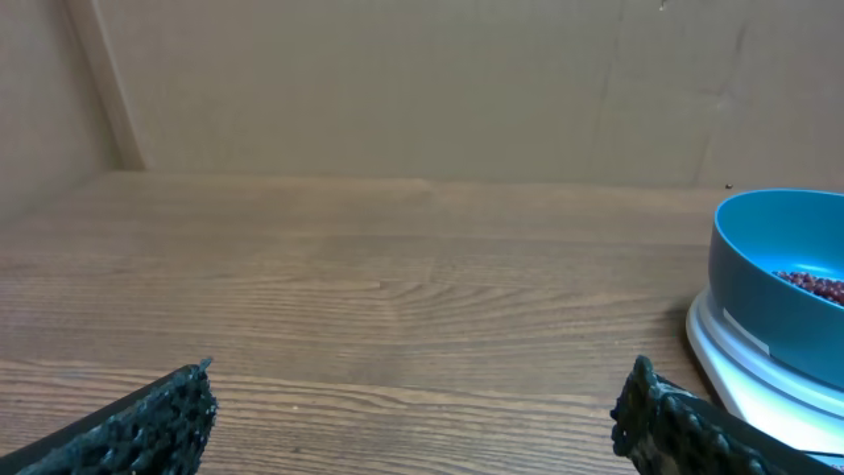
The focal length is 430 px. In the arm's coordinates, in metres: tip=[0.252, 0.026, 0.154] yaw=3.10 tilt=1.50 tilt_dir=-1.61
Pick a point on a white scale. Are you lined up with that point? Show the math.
White scale: at (781, 401)
Going straight down, the gripper lands: below the picture
Error right in the picture ≈ 0.218 m
Error up in the picture ≈ 0.108 m
Picture right, in the arm's axes = (cos(yaw), sin(yaw)) = (cos(3.10), sin(3.10)) = (-0.999, 0.042)
Picture up, in the arm's axes = (-sin(yaw), cos(yaw)) = (-0.042, -0.999)
Move = error right × picture right + error up × picture up = 0.218 × (-0.999, 0.042) + 0.108 × (-0.042, -0.999) = (-0.222, -0.099) m
New position = tip + move = (0.252, 0.026) + (-0.222, -0.099) = (0.030, -0.073) m
Length of the move = √((-0.222)² + (-0.099)²) = 0.243 m
Lined up (within 0.02 m)? 0.243 ≥ 0.02, so no
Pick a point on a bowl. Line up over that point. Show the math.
Bowl: at (778, 230)
Going straight down, the gripper lands: below the picture
Error right in the picture ≈ 0.281 m
Error up in the picture ≈ 0.230 m
Picture right, in the arm's axes = (cos(yaw), sin(yaw)) = (cos(3.10), sin(3.10)) = (-0.999, 0.042)
Picture up, in the arm's axes = (-sin(yaw), cos(yaw)) = (-0.042, -0.999)
Move = error right × picture right + error up × picture up = 0.281 × (-0.999, 0.042) + 0.230 × (-0.042, -0.999) = (-0.290, -0.218) m
New position = tip + move = (0.252, 0.026) + (-0.290, -0.218) = (-0.038, -0.192) m
Length of the move = √((-0.290)² + (-0.218)²) = 0.363 m
Already lined up (within 0.02 m)? 0.363 ≥ 0.02, so no
